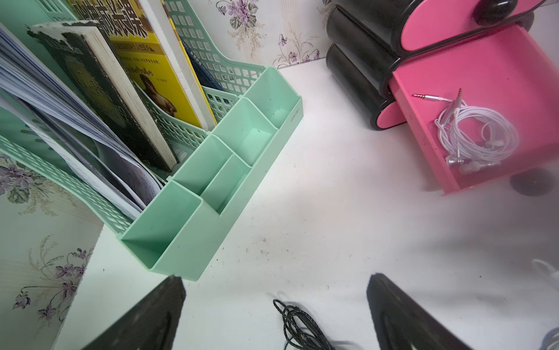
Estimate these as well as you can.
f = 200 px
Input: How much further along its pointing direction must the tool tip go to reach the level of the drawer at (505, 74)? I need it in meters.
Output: around 0.223 m
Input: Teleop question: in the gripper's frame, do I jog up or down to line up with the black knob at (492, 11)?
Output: up
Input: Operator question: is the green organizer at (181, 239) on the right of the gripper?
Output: no
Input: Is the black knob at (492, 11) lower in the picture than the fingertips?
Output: no
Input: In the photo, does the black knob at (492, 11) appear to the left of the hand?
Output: no
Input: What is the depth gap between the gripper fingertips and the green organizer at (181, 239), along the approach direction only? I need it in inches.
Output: around 3.9 in
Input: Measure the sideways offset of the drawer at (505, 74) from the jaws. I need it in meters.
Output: 0.303 m right
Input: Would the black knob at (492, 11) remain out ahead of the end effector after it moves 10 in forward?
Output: no
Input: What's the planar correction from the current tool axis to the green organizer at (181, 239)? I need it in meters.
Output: 0.104 m left and 0.071 m down
